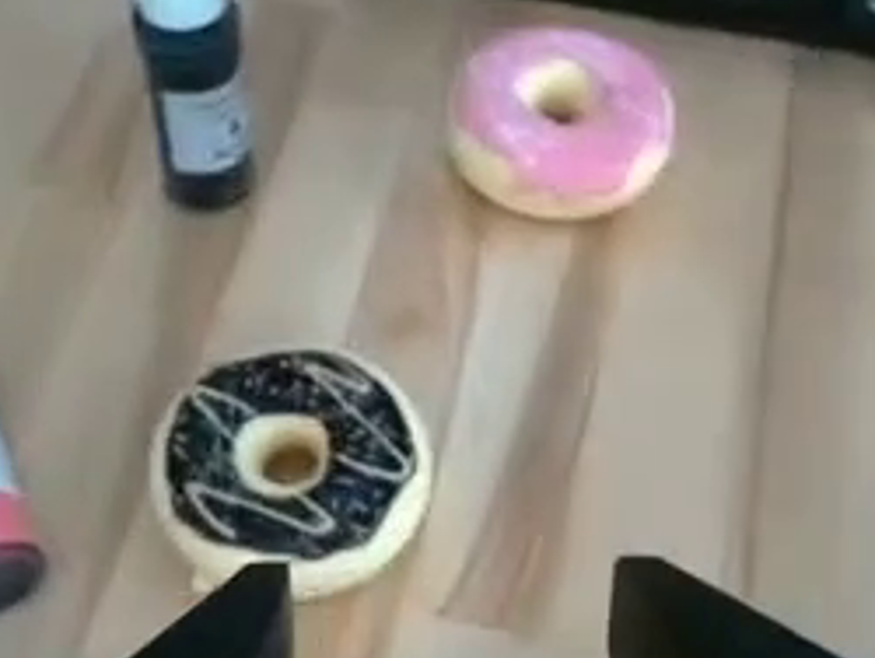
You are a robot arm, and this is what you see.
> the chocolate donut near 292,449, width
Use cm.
Approximately 8.0 centimetres.
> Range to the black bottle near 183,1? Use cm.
Approximately 34.4 centimetres.
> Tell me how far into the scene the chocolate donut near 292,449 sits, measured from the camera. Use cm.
Approximately 33.8 centimetres.
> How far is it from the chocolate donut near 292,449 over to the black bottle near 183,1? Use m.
Approximately 0.140 metres.
